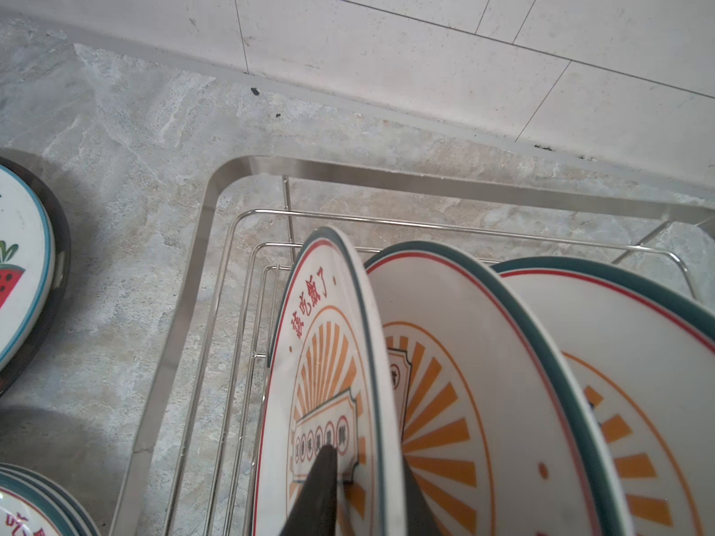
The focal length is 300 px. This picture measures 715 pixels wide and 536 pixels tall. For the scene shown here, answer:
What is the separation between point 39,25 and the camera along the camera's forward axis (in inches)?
13.31

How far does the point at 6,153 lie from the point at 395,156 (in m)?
0.354

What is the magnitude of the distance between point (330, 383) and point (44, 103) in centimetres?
39.1

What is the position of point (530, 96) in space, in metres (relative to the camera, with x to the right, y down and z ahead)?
(0.187, -0.173, 0.343)

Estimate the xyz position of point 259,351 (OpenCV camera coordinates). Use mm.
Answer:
(-76, 61, 229)

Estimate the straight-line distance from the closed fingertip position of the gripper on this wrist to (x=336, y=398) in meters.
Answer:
0.019

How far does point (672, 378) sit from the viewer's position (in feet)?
0.306

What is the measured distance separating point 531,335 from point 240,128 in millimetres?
325

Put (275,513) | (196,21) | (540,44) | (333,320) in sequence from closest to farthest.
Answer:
(333,320) < (275,513) < (540,44) < (196,21)

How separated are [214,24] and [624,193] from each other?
18.83 inches

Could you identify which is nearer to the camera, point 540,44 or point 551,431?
point 551,431

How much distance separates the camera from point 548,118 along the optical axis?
35.9 centimetres

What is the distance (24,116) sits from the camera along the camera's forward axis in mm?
286

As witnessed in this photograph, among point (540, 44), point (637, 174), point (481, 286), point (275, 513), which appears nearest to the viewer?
point (481, 286)

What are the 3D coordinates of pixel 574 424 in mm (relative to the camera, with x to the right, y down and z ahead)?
(44, 29, 59)

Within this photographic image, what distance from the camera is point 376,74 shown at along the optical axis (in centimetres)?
35.1

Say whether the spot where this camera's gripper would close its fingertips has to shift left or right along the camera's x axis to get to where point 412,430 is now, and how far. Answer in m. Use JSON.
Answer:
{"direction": "right", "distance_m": 0.023}

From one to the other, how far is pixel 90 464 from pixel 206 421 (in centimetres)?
7.2

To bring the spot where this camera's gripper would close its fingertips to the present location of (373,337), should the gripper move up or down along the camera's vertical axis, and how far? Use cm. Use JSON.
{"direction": "up", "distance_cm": 4.2}

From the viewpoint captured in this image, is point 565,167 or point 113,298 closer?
point 113,298

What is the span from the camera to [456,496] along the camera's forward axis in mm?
87

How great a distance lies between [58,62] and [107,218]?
192mm

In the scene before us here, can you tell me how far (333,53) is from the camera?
1.114ft

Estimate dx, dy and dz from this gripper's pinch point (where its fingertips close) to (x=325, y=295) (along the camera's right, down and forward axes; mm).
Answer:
(-11, -46, 31)

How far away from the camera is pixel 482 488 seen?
80mm

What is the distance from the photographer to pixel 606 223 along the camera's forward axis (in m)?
0.325

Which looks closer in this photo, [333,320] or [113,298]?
[333,320]
